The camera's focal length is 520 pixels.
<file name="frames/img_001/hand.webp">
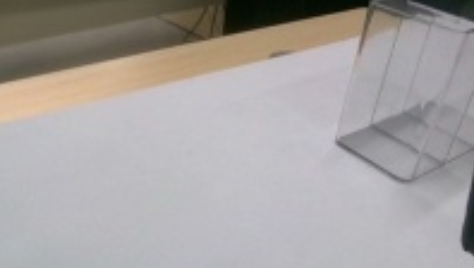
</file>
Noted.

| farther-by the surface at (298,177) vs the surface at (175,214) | 0.05 m |
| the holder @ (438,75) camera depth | 0.30 m |
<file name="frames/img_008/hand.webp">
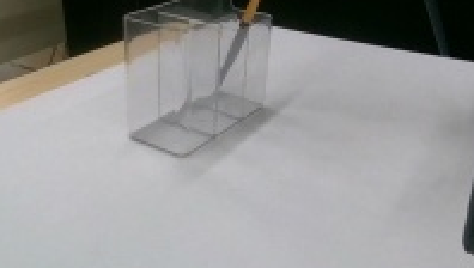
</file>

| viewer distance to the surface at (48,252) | 0.28 m |
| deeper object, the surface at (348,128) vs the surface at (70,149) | the surface at (348,128) |
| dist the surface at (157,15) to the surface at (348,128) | 0.18 m |
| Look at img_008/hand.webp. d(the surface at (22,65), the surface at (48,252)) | 1.67 m |
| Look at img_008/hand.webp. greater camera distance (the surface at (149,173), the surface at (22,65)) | the surface at (22,65) |
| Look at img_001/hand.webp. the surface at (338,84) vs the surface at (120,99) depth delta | 0.07 m |
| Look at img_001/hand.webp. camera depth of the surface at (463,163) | 0.36 m |
